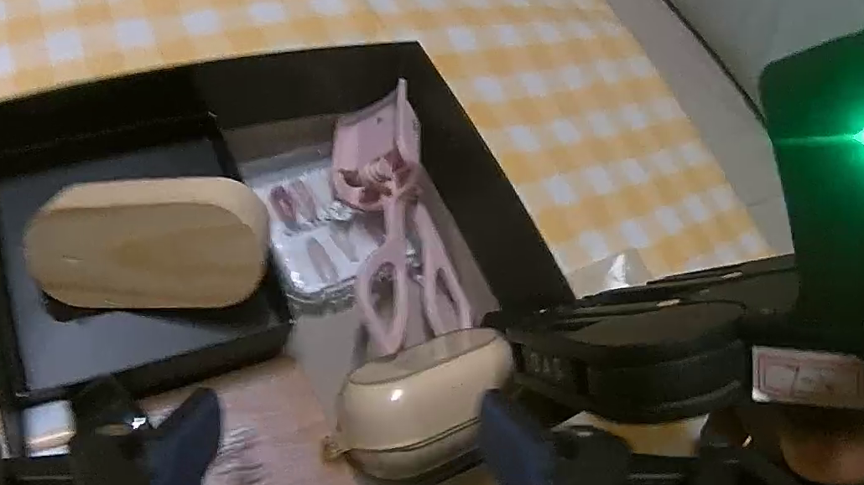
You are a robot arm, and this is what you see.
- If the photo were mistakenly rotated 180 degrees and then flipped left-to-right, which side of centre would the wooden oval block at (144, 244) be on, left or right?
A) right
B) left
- B
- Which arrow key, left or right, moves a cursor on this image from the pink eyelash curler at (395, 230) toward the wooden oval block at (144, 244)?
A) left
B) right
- A
